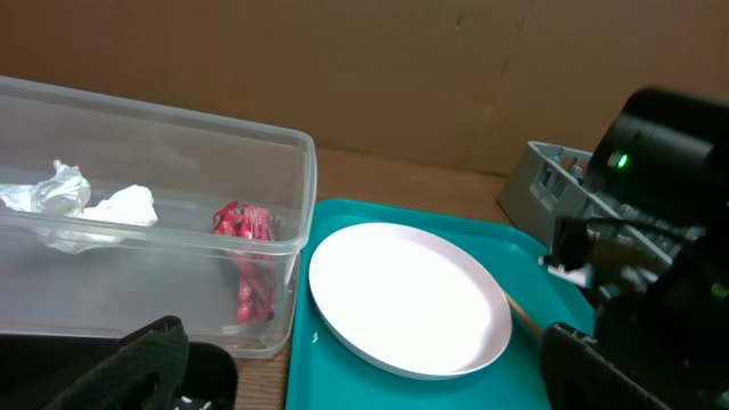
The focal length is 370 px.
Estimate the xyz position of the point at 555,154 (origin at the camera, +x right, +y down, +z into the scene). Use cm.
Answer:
(28.6, -7.9, 55.7)

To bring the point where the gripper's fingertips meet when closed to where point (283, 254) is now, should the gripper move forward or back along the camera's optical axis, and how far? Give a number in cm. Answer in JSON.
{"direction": "forward", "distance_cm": 11.7}

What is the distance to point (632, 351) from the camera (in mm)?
212

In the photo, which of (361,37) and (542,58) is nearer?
(361,37)

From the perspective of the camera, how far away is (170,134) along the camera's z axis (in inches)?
13.64

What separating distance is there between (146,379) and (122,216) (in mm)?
272

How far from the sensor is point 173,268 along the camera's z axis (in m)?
0.220

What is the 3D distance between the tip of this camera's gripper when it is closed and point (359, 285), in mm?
250

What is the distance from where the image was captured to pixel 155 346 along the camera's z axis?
0.268ft

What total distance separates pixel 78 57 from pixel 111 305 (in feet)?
1.388

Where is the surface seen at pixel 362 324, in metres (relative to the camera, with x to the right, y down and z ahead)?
(-0.003, 0.097, 0.304)

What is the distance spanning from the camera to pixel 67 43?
19.49 inches

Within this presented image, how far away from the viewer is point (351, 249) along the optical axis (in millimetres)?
372

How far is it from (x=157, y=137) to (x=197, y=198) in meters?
0.073

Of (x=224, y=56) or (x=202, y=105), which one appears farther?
(x=202, y=105)

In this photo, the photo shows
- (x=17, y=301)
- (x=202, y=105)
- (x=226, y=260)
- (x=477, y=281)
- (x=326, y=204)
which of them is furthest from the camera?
(x=202, y=105)

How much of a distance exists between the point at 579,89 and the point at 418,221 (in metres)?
0.390

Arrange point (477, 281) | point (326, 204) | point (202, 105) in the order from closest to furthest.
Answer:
point (477, 281)
point (326, 204)
point (202, 105)

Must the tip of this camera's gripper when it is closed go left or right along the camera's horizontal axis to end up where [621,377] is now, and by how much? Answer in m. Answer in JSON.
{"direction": "right", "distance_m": 0.048}

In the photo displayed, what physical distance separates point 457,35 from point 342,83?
0.184 metres

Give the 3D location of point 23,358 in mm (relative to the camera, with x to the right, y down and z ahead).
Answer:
(-191, 85, 204)

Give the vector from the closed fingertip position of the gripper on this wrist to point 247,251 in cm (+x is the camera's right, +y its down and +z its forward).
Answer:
(-6.5, -0.9, 11.1)

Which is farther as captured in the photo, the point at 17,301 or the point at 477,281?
the point at 477,281

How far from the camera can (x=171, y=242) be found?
0.658 feet

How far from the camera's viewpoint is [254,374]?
0.254 meters

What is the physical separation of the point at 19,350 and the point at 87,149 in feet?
0.683

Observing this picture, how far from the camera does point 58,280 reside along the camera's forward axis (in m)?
0.276
